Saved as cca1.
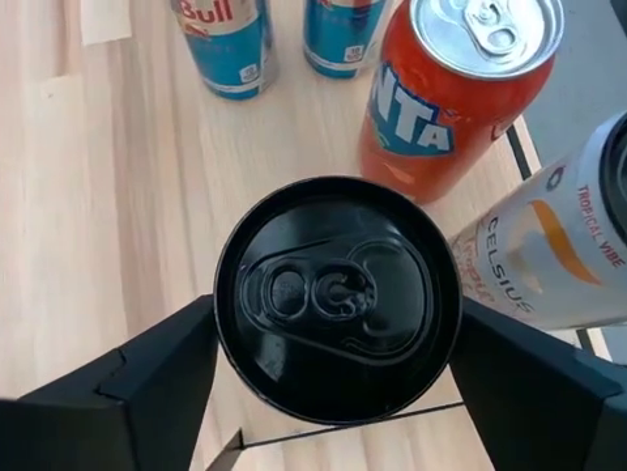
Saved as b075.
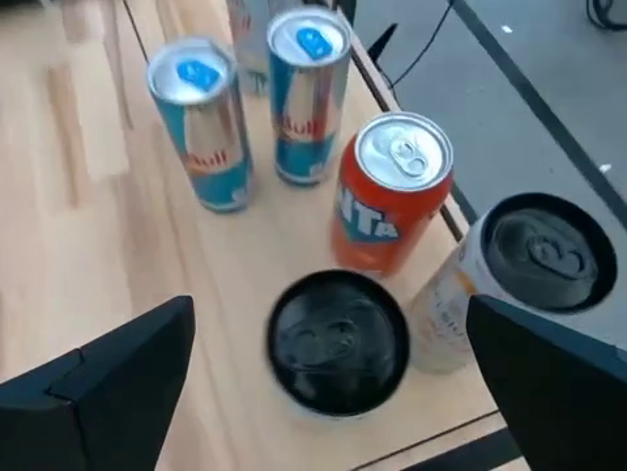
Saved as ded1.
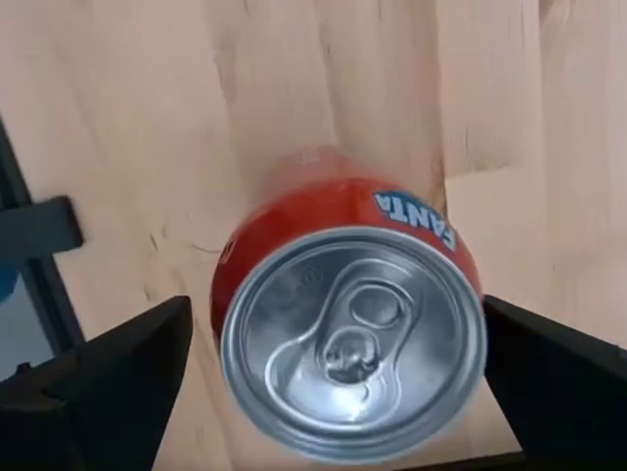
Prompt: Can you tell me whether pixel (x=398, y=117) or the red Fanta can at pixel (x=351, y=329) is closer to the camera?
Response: The red Fanta can at pixel (x=351, y=329).

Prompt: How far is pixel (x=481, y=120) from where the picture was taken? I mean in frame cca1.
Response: 0.166 m.

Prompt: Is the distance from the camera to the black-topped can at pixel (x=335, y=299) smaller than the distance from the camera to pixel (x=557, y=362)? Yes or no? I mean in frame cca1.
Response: No.

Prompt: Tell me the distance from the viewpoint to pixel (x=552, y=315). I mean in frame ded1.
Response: 0.223 m.

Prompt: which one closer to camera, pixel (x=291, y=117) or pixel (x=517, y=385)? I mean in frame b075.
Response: Pixel (x=517, y=385).

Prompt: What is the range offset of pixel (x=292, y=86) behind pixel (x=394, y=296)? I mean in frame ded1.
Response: 0.104 m.

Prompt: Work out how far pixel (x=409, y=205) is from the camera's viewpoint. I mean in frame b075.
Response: 0.234 m.

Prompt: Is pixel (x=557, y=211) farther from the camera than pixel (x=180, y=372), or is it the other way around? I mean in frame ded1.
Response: Pixel (x=557, y=211).

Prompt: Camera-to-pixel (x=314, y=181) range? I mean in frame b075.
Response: 0.358 m.

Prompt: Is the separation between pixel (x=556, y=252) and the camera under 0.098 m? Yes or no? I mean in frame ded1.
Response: No.

